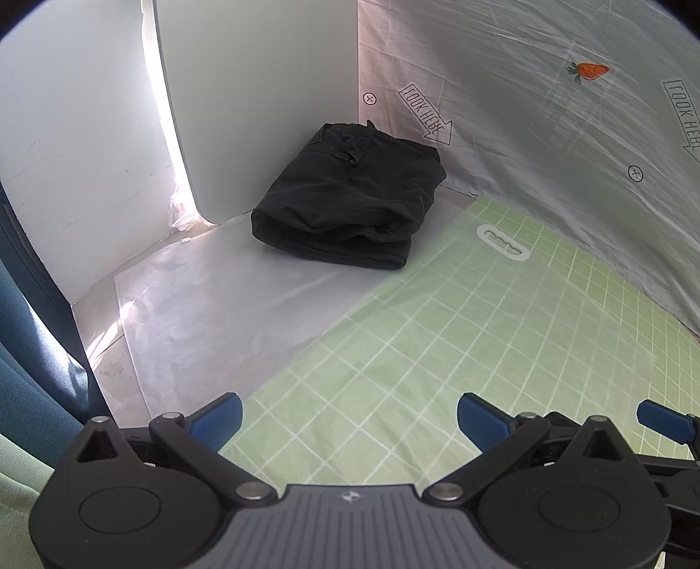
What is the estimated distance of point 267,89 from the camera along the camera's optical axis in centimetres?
41.3

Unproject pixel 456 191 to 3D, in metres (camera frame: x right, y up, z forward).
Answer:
(0.214, 0.249, 0.589)

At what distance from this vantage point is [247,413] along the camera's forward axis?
309 millimetres

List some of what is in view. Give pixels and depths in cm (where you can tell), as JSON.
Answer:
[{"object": "white panel", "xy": [262, 88], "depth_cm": 40.4}, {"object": "black garment", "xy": [350, 205], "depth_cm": 41.0}, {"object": "teal curtain", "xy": [26, 372]}, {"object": "white handle cutout", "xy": [502, 243], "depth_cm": 48.5}, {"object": "printed grey sheet", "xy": [546, 131], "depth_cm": 40.7}, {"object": "green checked cloth", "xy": [437, 350], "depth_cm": 35.6}]

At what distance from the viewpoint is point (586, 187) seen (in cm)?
42.1

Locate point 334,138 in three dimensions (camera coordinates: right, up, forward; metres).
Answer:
(-0.023, 0.291, 0.475)

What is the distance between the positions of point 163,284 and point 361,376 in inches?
12.04

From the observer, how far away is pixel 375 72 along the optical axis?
0.51 metres

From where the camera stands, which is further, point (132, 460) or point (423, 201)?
point (423, 201)

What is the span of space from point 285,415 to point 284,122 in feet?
1.52

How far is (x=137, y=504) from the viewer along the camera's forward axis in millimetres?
47

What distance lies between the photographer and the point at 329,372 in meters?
0.34

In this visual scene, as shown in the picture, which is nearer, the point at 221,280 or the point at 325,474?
the point at 325,474

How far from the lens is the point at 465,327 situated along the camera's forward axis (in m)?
0.38

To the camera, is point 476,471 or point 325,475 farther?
point 325,475

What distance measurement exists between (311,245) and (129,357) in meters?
0.28

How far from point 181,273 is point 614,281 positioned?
0.72 m

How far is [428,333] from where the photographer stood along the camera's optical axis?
370mm
